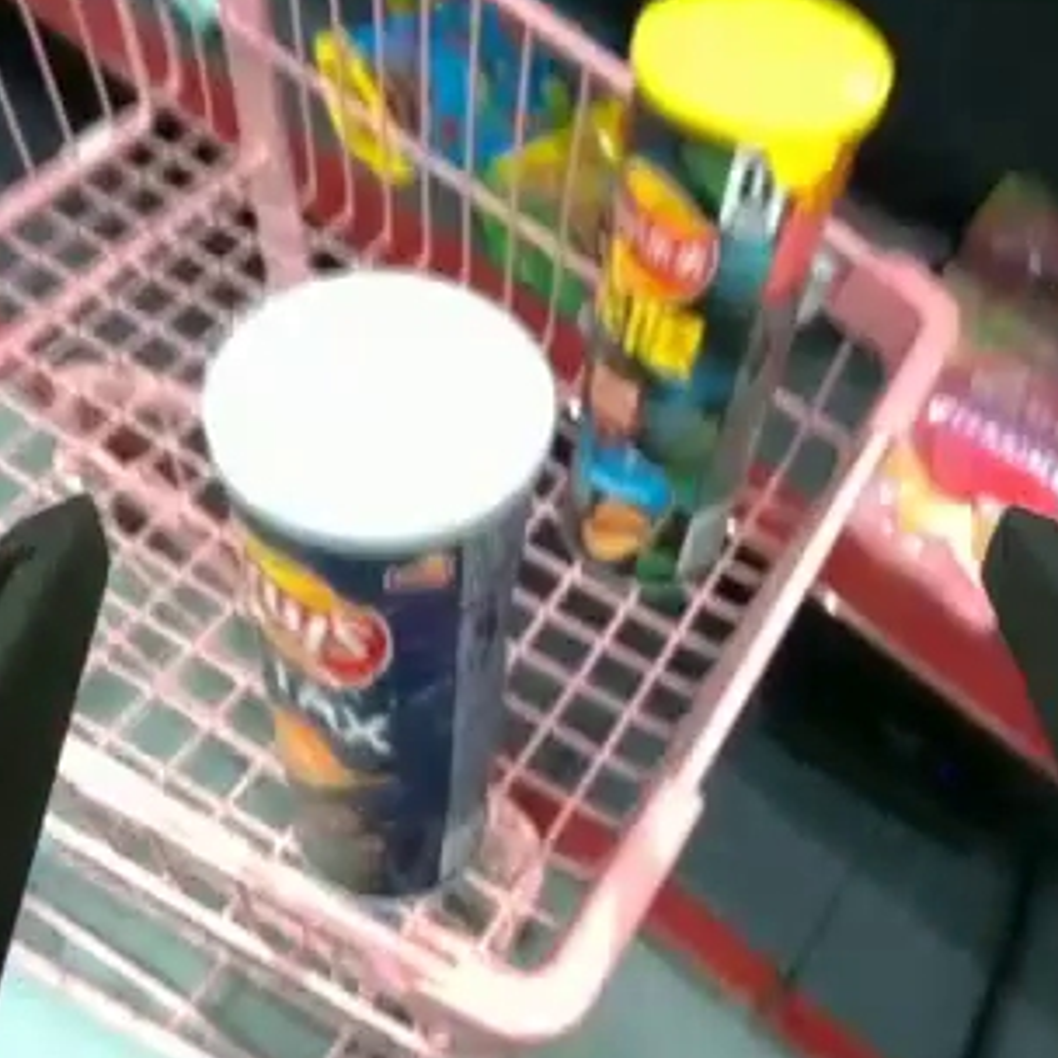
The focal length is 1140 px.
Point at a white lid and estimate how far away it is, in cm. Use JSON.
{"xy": [381, 384], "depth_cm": 21.8}
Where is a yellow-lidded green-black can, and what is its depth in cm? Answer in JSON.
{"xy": [760, 57], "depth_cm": 29.6}
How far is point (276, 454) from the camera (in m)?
0.209
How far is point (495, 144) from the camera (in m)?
0.682
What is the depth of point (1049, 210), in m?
0.724
